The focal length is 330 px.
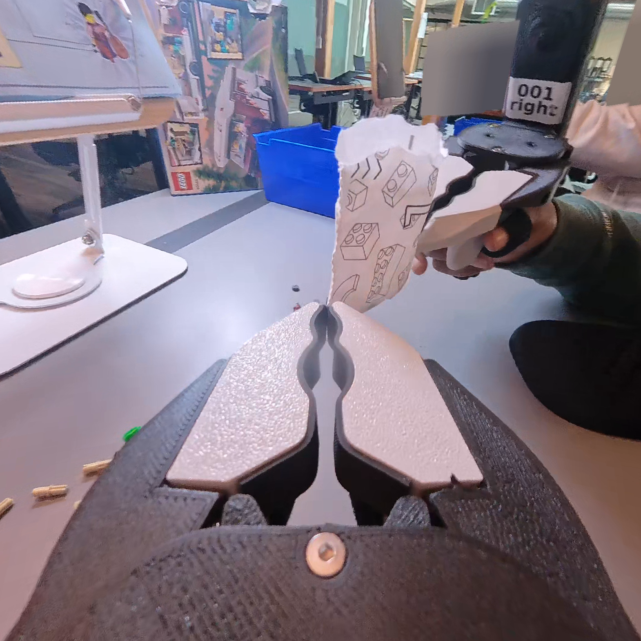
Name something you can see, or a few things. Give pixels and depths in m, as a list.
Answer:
- paper bag (377, 226): 0.132 m
- open instruction booklet (42, 1): 0.250 m

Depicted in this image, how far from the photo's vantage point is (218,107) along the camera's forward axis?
1.784 feet

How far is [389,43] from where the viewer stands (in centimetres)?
97.8

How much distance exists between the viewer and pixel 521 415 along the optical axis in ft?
0.838

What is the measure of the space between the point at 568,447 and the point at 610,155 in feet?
2.356

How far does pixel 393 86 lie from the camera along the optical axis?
3.416 feet

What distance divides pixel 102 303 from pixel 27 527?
20.7cm

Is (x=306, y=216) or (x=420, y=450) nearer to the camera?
(x=420, y=450)

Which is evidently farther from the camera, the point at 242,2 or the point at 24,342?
the point at 242,2

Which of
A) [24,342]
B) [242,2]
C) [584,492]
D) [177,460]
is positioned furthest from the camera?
[242,2]

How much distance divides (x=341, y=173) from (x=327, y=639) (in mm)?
119

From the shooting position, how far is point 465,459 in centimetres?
6.7

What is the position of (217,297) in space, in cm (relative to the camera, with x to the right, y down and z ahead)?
(-11.1, -2.4, 35.8)

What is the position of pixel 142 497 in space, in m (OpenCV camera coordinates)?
(-0.033, 0.033, 0.060)

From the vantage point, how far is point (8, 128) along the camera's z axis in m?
0.233

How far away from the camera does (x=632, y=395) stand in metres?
0.253

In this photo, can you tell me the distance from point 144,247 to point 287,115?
36.1 cm

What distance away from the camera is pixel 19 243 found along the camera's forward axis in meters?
0.424
